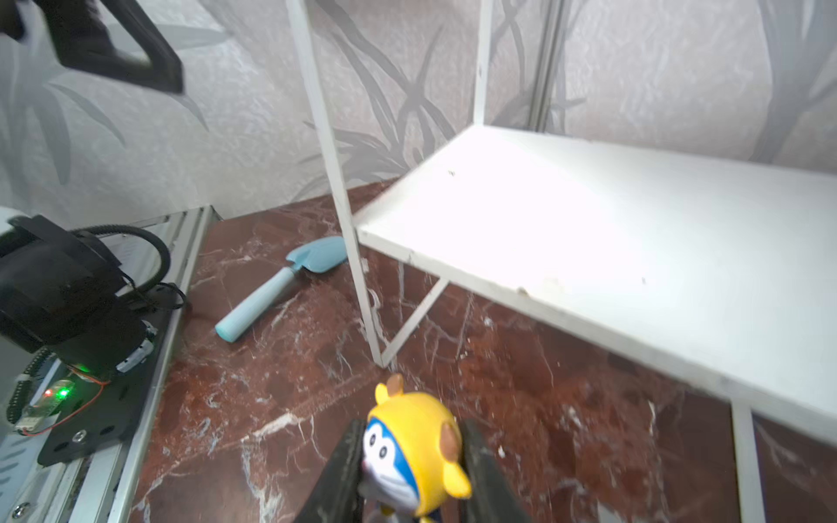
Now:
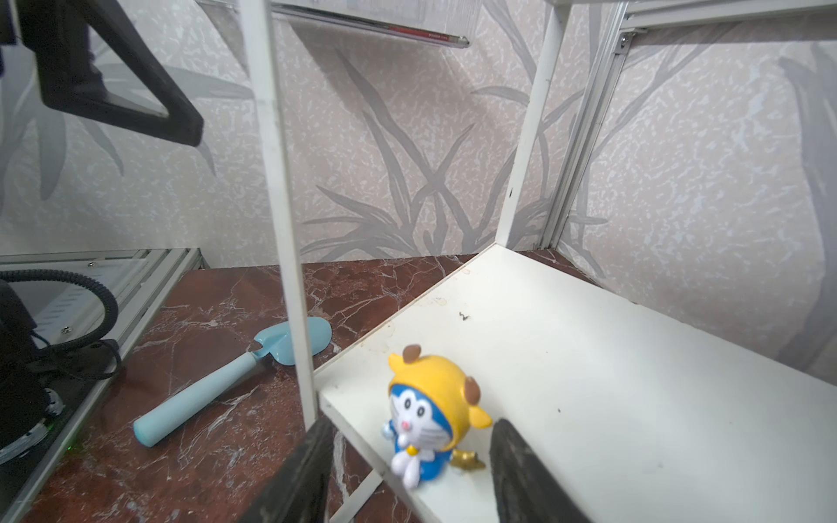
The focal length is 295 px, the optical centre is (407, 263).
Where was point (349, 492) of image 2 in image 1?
[390, 340]
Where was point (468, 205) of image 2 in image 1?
[451, 114]
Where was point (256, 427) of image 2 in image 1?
[308, 317]
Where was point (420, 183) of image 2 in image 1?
[400, 99]
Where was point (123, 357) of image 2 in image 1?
[185, 293]
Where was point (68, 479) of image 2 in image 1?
[182, 370]
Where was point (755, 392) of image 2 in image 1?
[670, 174]
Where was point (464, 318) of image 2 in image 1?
[452, 173]
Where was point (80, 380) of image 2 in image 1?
[161, 310]
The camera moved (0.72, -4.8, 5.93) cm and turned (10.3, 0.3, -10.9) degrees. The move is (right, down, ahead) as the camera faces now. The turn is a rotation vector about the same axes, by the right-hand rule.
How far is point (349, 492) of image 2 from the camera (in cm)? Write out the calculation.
Match in image 1: (390, 340)
Lens distortion: small, but non-square pixels can throw off triangulation
Depth ~ 24.6 cm
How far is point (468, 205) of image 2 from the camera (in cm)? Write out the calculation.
Match in image 1: (451, 114)
Lens distortion: small, but non-square pixels can throw off triangulation
Depth ~ 62.1 cm
